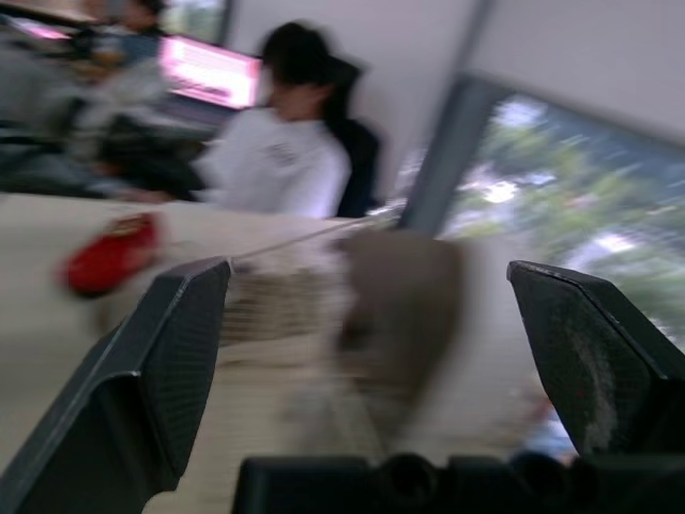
Query: Tell me the distance from the viewpoint to the spot at pixel column 197, row 348.
Result: roughly 3.2 inches
Query: Looking at this photo, what's the depth of the spot at pixel column 648, row 380?
Result: roughly 2.4 inches
Query: Of the spot at pixel column 527, row 320 and the spot at pixel column 630, row 393, which sits deeper in the scene?
Result: the spot at pixel column 527, row 320
Query: Estimate the real-world distance between the spot at pixel column 527, row 320 and the spot at pixel column 170, row 421.
Result: roughly 3.1 inches
Query: I'd like the distance from the camera to the spot at pixel column 148, row 319.
Result: roughly 2.7 inches
Query: Distance of the spot at pixel column 197, row 348 relative to the spot at pixel column 648, row 380?
Result: roughly 3.0 inches
Query: Give the depth of the spot at pixel column 174, row 478 relative to the camera.
Result: roughly 2.8 inches
Query: Say the depth of the spot at pixel column 170, row 421.
Result: roughly 2.7 inches
